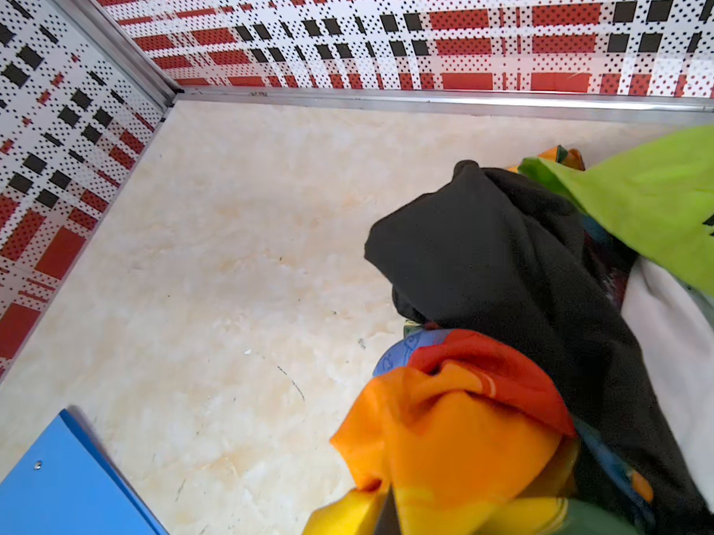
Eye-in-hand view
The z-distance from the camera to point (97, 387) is four hundred ninety-six millimetres.
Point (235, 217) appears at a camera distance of five hundred twenty-nine millimetres.
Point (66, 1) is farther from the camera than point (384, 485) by five hundred eighteen millimetres.
